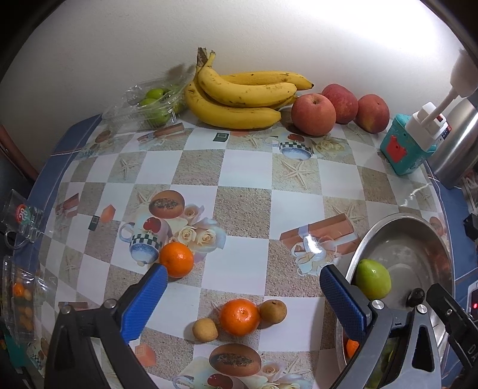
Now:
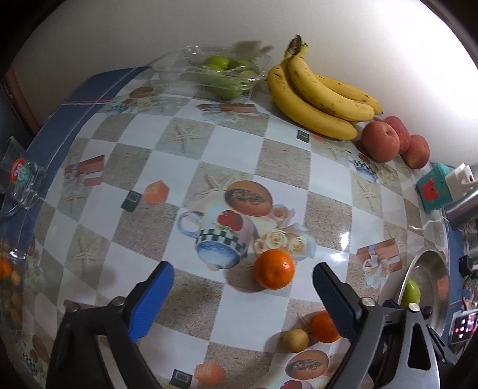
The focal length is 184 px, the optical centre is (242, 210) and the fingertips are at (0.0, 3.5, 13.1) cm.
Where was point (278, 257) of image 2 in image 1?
[170, 248]
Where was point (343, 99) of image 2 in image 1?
[250, 88]
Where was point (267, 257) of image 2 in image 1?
[163, 249]
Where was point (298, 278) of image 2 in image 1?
[209, 268]
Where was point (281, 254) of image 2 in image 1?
[176, 246]
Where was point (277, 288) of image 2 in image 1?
[180, 277]
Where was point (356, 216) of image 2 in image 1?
[278, 199]
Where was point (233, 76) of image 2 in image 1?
[160, 104]
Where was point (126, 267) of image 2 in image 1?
[91, 270]
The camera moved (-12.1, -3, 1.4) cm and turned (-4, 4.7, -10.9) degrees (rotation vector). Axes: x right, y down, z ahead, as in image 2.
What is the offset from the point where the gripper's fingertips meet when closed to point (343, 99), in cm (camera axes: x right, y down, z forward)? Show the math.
In image 1: (250, 88)
Lens distortion: too large to triangulate
Estimated depth ≈ 20.8 cm
Right of the camera ≈ 15.2 cm
Down from the camera ≈ -16.7 cm
Offset = (right, down, depth) - fingertips = (15.2, -16.7, 20.8) - (0.0, 3.5, 13.1) = (15.2, -20.2, 7.7) cm
Between the fingers? no
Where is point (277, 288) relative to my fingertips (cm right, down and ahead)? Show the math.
In image 1: (180, 277)
Lens distortion: too large to triangulate
Estimated depth ≈ 15.3 cm
Right of the camera ≈ 3.2 cm
Down from the camera ≈ 7.0 cm
Offset = (right, down, depth) - fingertips = (3.2, 7.0, 15.3) - (0.0, 3.5, 13.1) = (3.2, 3.5, 2.2) cm
Between the fingers? no
